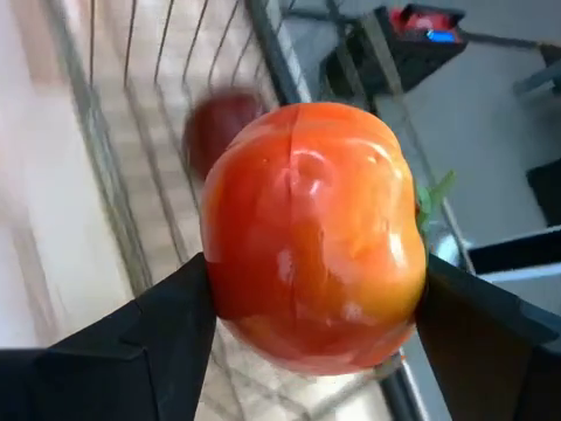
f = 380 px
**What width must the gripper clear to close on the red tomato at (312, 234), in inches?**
2.0 inches, roughly.

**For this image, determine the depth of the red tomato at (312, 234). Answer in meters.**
0.079 meters, roughly.

